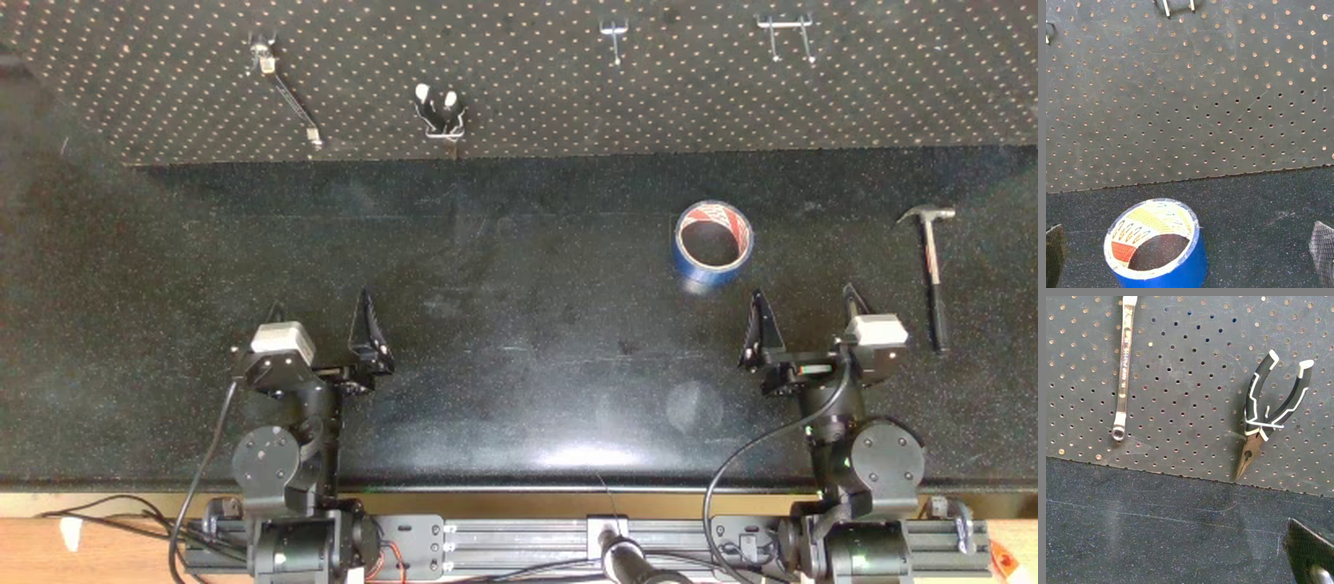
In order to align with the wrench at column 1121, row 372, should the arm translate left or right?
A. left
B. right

A.

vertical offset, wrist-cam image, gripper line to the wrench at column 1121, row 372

up by 0.3 inches

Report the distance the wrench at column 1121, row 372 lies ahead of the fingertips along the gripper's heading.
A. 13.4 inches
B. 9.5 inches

B.

